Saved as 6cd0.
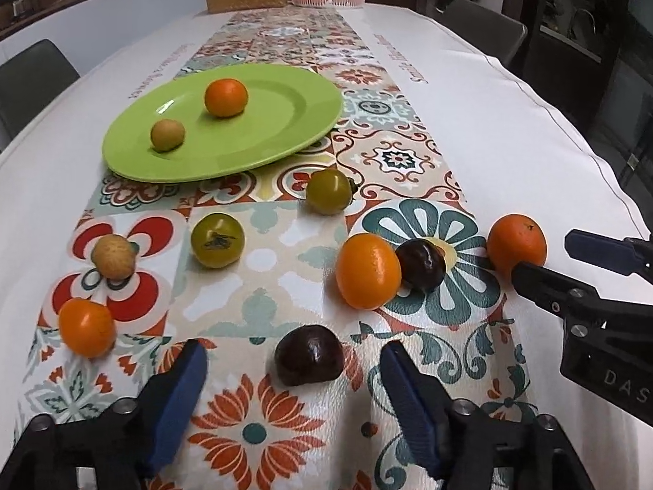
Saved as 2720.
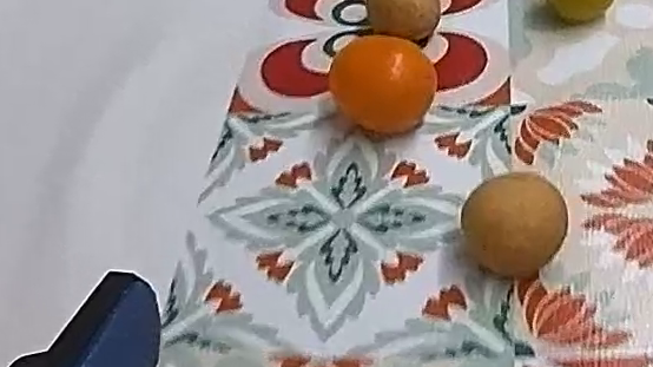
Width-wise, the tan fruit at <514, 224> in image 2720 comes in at 27 mm.
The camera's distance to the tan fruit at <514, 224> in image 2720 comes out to 178 mm.
